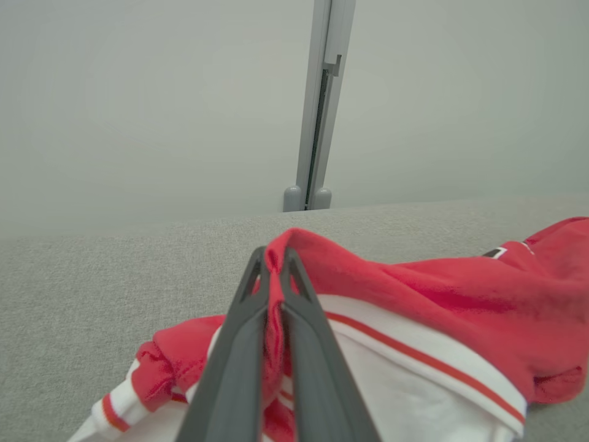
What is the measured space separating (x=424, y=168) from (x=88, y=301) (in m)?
0.712

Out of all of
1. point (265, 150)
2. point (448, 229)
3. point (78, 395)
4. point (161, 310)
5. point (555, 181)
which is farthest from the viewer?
point (555, 181)

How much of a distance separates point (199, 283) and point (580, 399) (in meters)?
0.278

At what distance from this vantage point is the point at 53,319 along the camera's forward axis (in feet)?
0.675

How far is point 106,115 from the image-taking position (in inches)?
20.40

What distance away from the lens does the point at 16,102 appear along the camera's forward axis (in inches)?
18.50

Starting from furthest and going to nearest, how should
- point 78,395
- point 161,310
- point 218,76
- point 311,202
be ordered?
point 311,202
point 218,76
point 161,310
point 78,395

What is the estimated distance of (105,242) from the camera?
11.76 inches

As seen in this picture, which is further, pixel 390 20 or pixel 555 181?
pixel 555 181

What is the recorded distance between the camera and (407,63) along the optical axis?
582 mm

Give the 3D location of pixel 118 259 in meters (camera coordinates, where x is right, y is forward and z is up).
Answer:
(-0.165, 0.272, -0.036)

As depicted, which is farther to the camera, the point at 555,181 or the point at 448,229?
the point at 555,181

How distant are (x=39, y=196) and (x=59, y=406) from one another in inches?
22.41

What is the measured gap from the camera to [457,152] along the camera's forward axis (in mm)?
722

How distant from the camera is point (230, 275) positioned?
258 millimetres

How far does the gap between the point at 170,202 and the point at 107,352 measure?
0.491 metres

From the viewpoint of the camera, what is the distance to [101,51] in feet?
1.530

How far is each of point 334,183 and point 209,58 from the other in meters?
0.354

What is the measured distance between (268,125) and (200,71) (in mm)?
154

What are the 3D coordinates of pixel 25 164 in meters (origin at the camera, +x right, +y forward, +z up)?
(-0.496, 0.524, 0.105)

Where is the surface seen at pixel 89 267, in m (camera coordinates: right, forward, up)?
(-0.186, 0.260, -0.042)

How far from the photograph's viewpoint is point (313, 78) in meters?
0.575
